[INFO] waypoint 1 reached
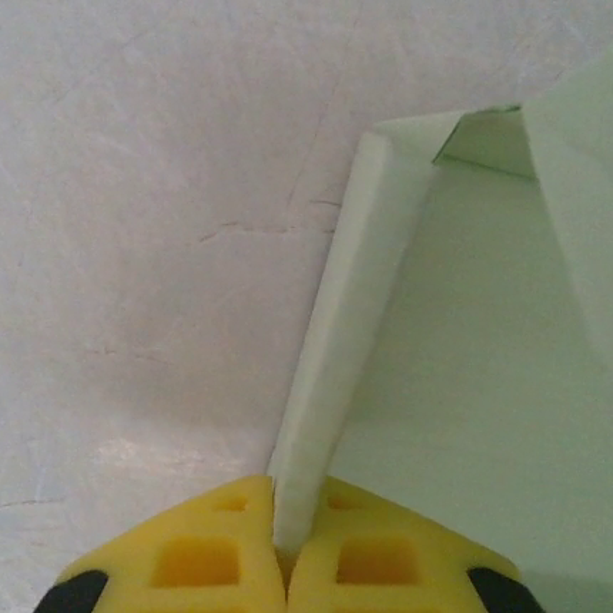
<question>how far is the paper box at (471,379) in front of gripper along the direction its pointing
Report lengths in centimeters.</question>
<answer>Around 2.2 centimeters.</answer>
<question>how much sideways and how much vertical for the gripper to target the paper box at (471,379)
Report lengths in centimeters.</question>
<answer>3.7 centimeters right, 1.0 centimeters up.</answer>
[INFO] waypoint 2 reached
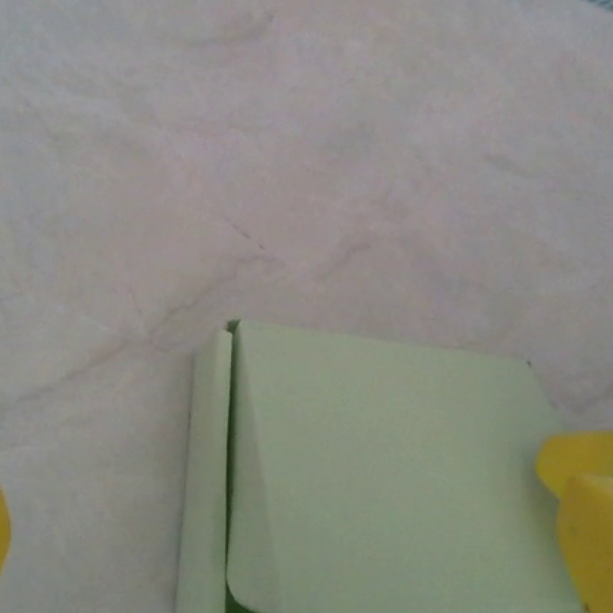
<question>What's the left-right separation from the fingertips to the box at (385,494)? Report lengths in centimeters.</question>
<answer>3.3 centimeters right.</answer>
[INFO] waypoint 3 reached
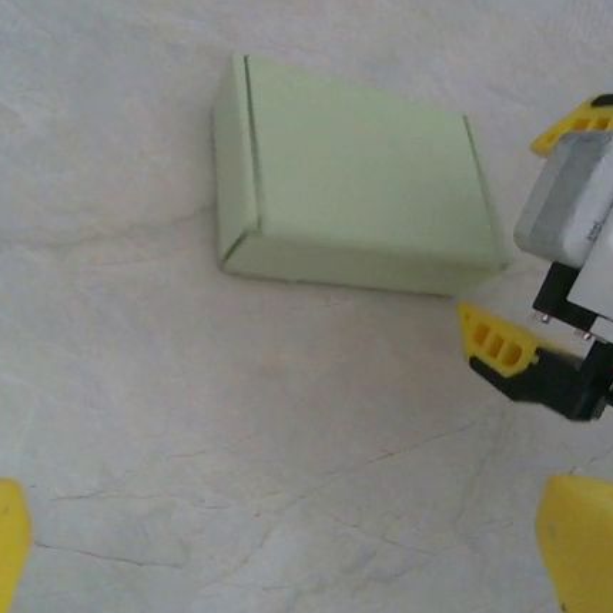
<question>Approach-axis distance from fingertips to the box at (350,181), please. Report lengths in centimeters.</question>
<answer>Around 19.8 centimeters.</answer>
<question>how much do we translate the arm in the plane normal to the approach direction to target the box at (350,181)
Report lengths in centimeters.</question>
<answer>3.5 centimeters right, 0.3 centimeters up.</answer>
